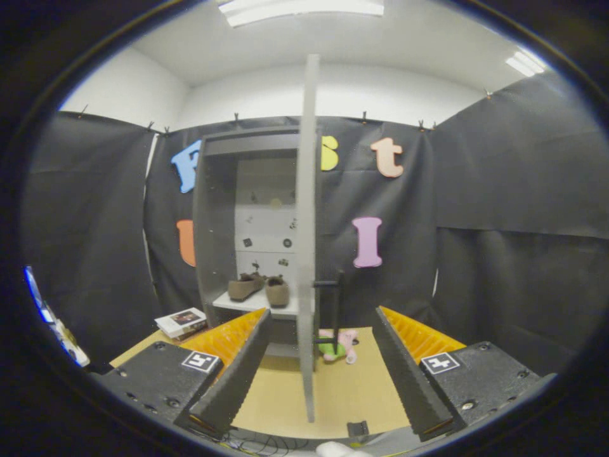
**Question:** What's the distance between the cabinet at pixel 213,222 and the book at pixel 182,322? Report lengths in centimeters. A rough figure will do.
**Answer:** About 60 cm, straight-line.

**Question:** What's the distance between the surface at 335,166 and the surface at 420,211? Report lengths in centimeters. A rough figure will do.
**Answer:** About 56 cm, straight-line.

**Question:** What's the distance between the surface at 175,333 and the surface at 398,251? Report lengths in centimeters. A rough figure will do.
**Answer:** About 123 cm, straight-line.

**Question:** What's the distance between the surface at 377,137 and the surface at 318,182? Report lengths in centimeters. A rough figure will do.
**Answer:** About 81 cm, straight-line.

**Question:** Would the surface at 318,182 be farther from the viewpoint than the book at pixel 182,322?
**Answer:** no

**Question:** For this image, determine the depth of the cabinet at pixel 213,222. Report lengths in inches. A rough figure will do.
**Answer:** Close to 27 in.

